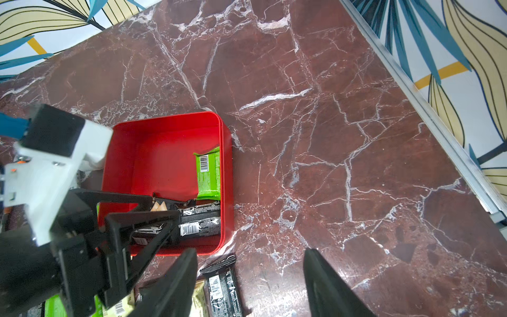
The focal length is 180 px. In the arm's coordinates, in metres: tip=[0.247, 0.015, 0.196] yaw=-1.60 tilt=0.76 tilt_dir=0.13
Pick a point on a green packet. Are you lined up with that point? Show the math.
Green packet: pixel (206, 161)
Where the gripper would land, going straight down: (269, 228)
Gap right in the picture: about -0.098 m
Gap up in the picture: about 0.096 m
Picture right, in the arm's axes = (cos(yaw), sin(yaw)) = (cos(-1.60), sin(-1.60)) = (-0.029, -1.000)
Picture up, in the arm's axes = (-sin(yaw), cos(yaw)) = (1.000, -0.029)
Move = gap right * picture right + gap up * picture up = -0.098 * (-0.029, -1.000) + 0.096 * (1.000, -0.029) = (0.099, 0.095) m
Goal = tip + move = (0.247, 0.015) + (0.099, 0.095) = (0.346, 0.110) m
Length of the move = sqrt(0.099^2 + 0.095^2) = 0.137 m
Lined up (within 0.02 m)? 0.137 >= 0.02, so no
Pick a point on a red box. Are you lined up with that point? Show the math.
Red box: pixel (150, 159)
Where the gripper would land, going straight down: (269, 228)
Gap right in the picture: about -0.212 m
Gap up in the picture: about 0.108 m
Picture right, in the arm's axes = (cos(yaw), sin(yaw)) = (cos(-1.60), sin(-1.60)) = (-0.029, -1.000)
Picture up, in the arm's axes = (-sin(yaw), cos(yaw)) = (1.000, -0.029)
Move = gap right * picture right + gap up * picture up = -0.212 * (-0.029, -1.000) + 0.108 * (1.000, -0.029) = (0.114, 0.209) m
Goal = tip + move = (0.247, 0.015) + (0.114, 0.209) = (0.361, 0.224) m
Length of the move = sqrt(0.114^2 + 0.209^2) = 0.238 m
Lined up (within 0.02 m)? 0.238 >= 0.02, so no
